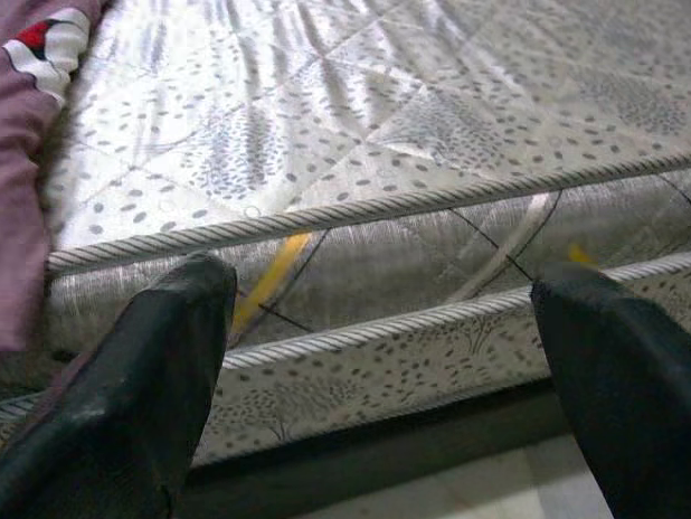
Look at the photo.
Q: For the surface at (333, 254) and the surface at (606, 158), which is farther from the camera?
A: The surface at (606, 158).
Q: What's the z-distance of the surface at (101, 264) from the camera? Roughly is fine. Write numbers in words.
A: Nine inches.
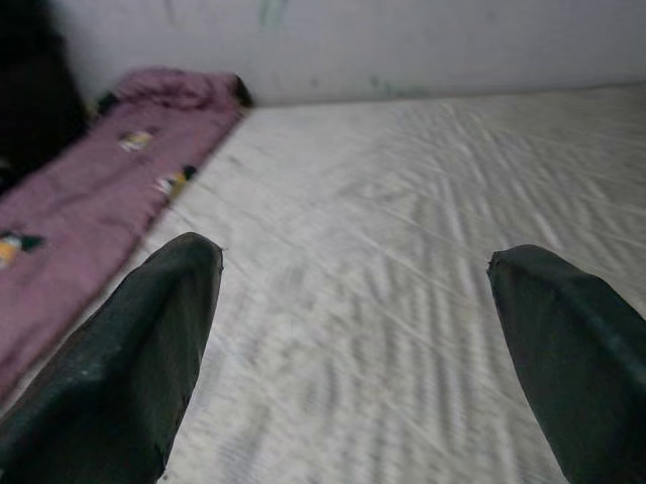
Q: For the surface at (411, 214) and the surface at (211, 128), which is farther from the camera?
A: The surface at (211, 128).
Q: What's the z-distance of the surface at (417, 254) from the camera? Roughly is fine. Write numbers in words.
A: Twenty-six inches.
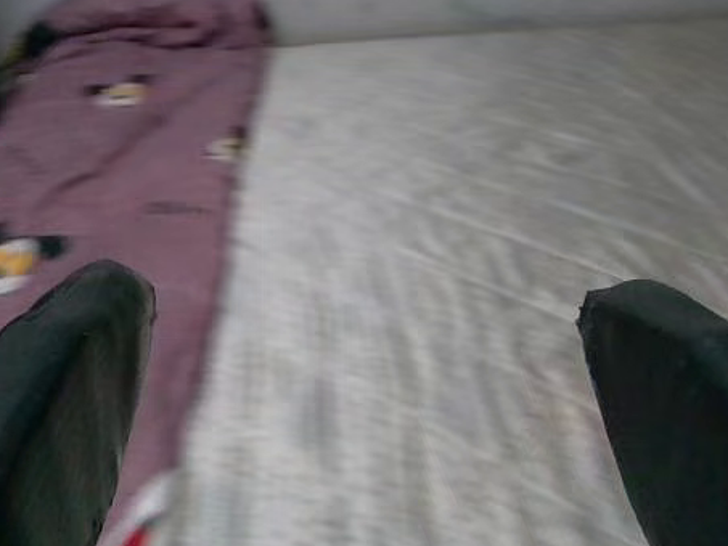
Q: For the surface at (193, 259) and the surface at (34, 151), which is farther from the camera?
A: The surface at (34, 151).
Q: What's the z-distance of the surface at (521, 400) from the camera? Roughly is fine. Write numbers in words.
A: Twenty-three inches.
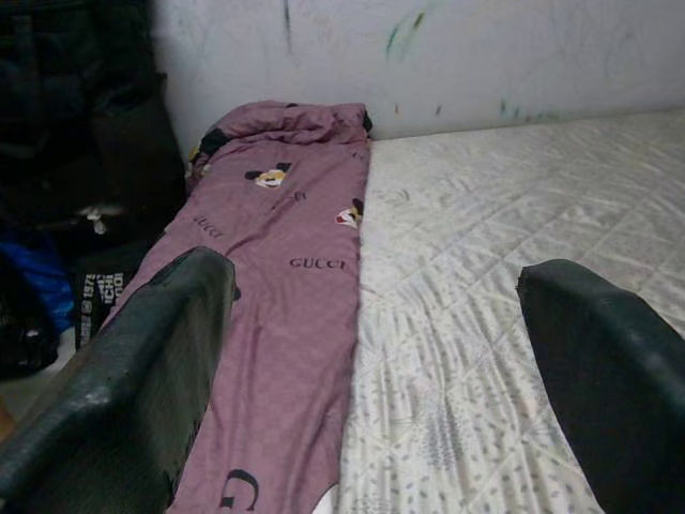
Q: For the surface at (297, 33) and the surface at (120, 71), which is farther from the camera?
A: The surface at (297, 33).
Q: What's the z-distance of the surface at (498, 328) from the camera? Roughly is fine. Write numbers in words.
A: Twenty-four inches.
